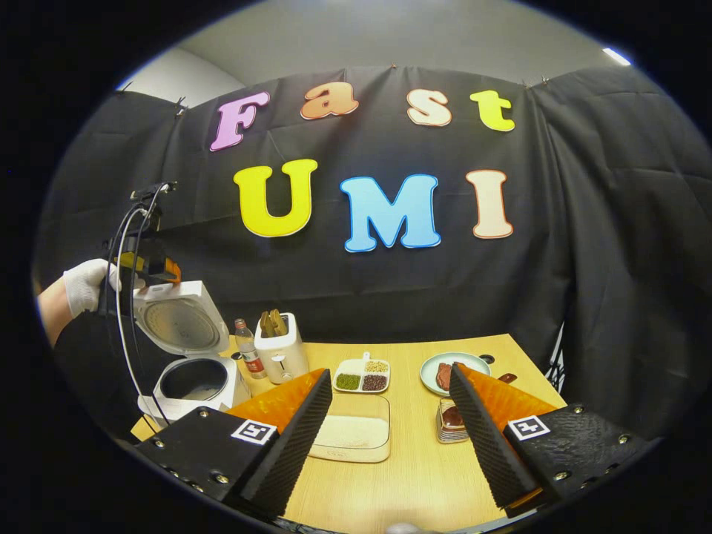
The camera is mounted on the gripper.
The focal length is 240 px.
depth of the surface at (585,289): 57.9 centimeters.
depth of the surface at (452,224): 81.3 centimeters.
depth of the surface at (505,193): 77.0 centimeters.
